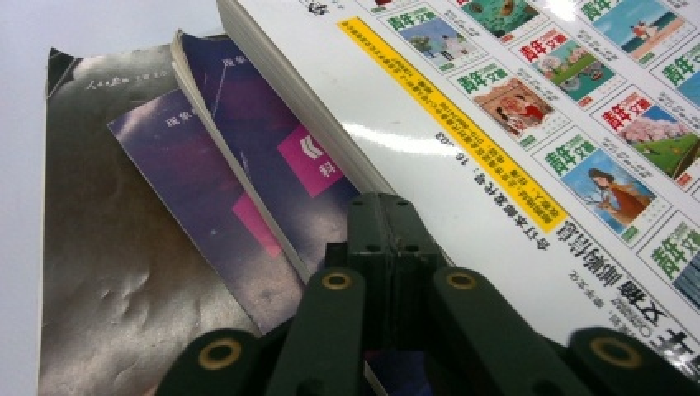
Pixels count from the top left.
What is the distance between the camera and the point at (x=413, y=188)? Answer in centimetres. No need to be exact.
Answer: It's about 9 cm away.
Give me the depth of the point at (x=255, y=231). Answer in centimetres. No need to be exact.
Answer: About 12 cm from the camera.
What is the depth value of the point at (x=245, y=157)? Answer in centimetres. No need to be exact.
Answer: Roughly 12 cm from the viewpoint.
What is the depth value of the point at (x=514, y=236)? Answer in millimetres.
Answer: Close to 91 mm.
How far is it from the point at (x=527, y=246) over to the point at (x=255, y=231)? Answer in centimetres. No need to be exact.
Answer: Estimated: 8 cm.
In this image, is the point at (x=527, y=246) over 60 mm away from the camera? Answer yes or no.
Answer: Yes
